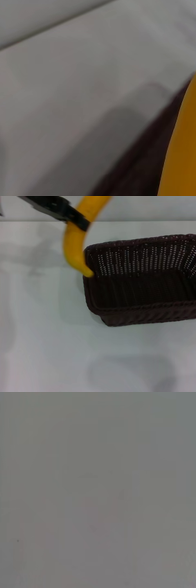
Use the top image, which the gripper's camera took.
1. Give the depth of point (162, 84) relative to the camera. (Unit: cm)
about 62.1 cm
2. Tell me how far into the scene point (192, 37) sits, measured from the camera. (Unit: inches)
about 28.0 in
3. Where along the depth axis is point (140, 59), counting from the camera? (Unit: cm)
about 63.2 cm
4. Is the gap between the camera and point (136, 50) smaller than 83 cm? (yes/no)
yes
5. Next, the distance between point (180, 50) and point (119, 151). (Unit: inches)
about 9.2 in
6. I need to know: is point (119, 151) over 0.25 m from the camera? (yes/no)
yes
